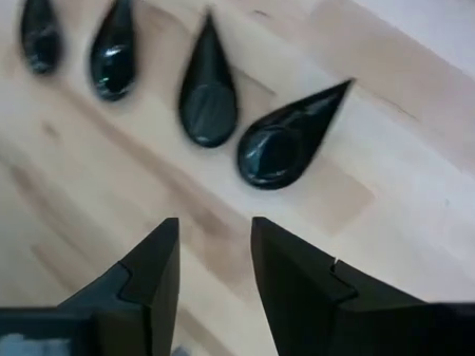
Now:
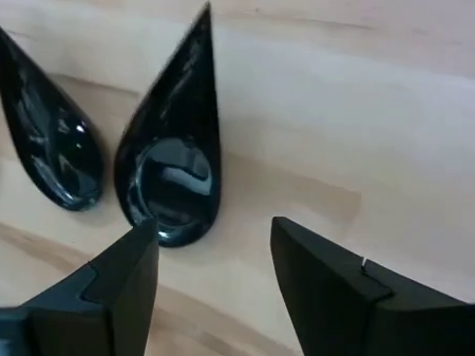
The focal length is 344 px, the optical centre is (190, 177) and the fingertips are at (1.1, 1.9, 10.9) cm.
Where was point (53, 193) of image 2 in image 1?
[191, 131]
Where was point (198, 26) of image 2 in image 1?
[340, 86]
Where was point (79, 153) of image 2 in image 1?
[225, 115]
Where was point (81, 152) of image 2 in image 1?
[225, 116]
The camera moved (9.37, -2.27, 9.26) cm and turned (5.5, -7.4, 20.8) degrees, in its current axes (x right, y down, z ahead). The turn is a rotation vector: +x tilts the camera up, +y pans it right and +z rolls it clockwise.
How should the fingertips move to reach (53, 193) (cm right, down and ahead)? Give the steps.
Match in image 1: (191, 131)
Lens distortion: small
With the camera's turn undone = (191, 131) rotated by (-5.5, 7.4, -20.8) degrees = (224, 158)
Disparity in x = 224 - 53 = 171 px
Pixels from centre = 224 - 190 = 34 px
Depth = (focal length × move right - pixels from centre × move ahead) / disparity = (344 × 9.37 - 34 × 9.26) / 171 = (3223.28 - 314.84) / 171 = 2908.44 / 171 = 17.0 cm
Right of the camera = (x - centre x) × depth / focal length = (53 - 190) × 17.0 / 344 = -6.8 cm
Down from the camera = (y - centre y) × depth / focal length = (193 - 177) × 17.0 / 344 = 0.8 cm
Offset = (right, down, depth) - fingertips = (-6.8, 0.8, 17.0) - (1.1, 1.9, 10.9) = (-7.9, -1.1, 6.1) cm
Would closing now pinch that exact spot? no
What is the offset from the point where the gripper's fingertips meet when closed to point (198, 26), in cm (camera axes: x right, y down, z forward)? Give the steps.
Match in image 1: (340, 86)
Lens distortion: small
With the camera's turn undone = (340, 86) rotated by (-5.5, 7.4, -20.8) degrees = (351, 59)
Disparity in x = 351 - 198 = 153 px
Pixels from centre = 351 - 190 = 161 px
Depth = (focal length × move right - pixels from centre × move ahead) / disparity = (344 × 9.37 - 161 × 9.26) / 153 = (3223.28 - 1490.86) / 153 = 1732.42 / 153 = 11.3 cm
Right of the camera = (x - centre x) × depth / focal length = (198 - 190) × 11.3 / 344 = 0.3 cm
Down from the camera = (y - centre y) × depth / focal length = (26 - 177) × 11.3 / 344 = -5.0 cm
Offset = (right, down, depth) - fingertips = (0.3, -5.0, 11.3) - (1.1, 1.9, 10.9) = (-0.8, -6.9, 0.4) cm
Would closing now pinch that exact spot? no
